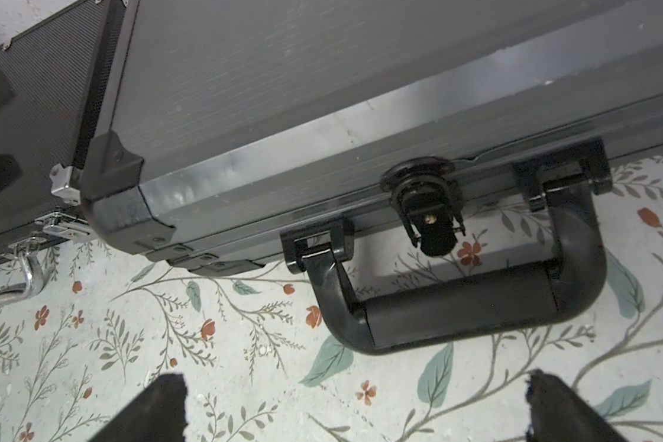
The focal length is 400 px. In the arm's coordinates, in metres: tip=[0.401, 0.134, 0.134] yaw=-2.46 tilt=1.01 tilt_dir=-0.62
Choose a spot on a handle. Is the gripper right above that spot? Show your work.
Handle: at (537, 293)
Where the gripper would land: (455, 402)
Error right in the picture ≈ 0.045 m
Error up in the picture ≈ 0.041 m
Picture right, in the arm's axes = (cos(yaw), sin(yaw)) = (cos(-2.46), sin(-2.46)) = (-0.777, -0.630)
Picture up, in the arm's axes = (-sin(yaw), cos(yaw)) = (0.630, -0.777)
Move = error right * picture right + error up * picture up = 0.045 * (-0.777, -0.630) + 0.041 * (0.630, -0.777) = (-0.009, -0.060) m
New position = tip + move = (0.401, 0.134) + (-0.009, -0.060) = (0.392, 0.074) m
Length of the move = sqrt((-0.009)^2 + (-0.060)^2) = 0.061 m
Lined up (within 0.02 m)? 0.061 >= 0.02, so no
